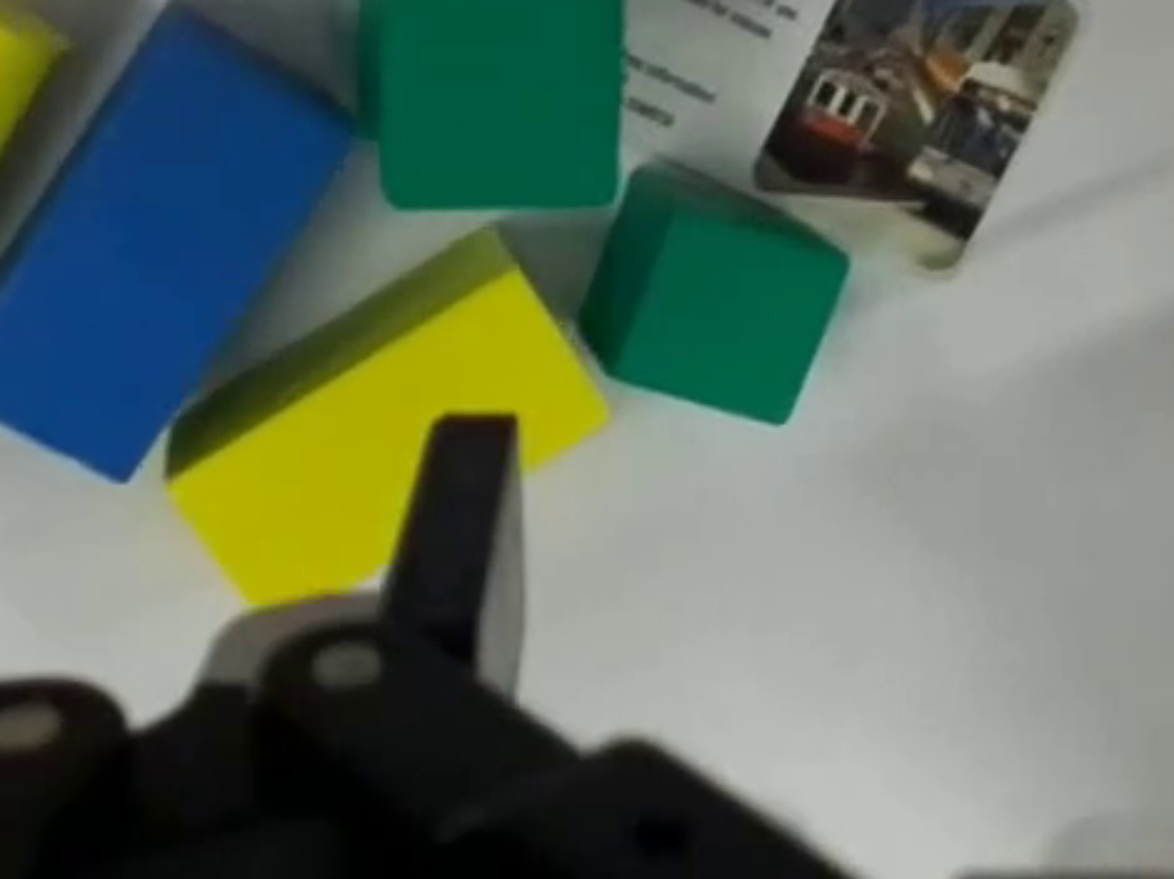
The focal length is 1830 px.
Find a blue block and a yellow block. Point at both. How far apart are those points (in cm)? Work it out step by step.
Blue block: at (188, 191), depth ≈ 24.8 cm
Yellow block: at (298, 445), depth ≈ 26.1 cm
Offset in the image plane ≈ 3.8 cm
Depth offset = 26.1 − 24.8 = 1.3 cm
Total distance = √(offset in the image plane² + depth offset²) = √(3.8² + 1.3²) = 4.0 cm
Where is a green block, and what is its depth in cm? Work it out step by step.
Position in the image: (710, 303)
Edge pixels: (603, 258), (820, 341)
Apparent size = √((820 − 603)² + (341 − 258)²) = 232 px
Actual size ≈ 3.6 cm
Depth = focal length × actual size / apparent size = 1830 × 3.6 / 232 = 28.4 cm
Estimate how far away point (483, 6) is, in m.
0.223
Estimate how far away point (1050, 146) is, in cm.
31.1
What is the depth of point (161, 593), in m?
0.293
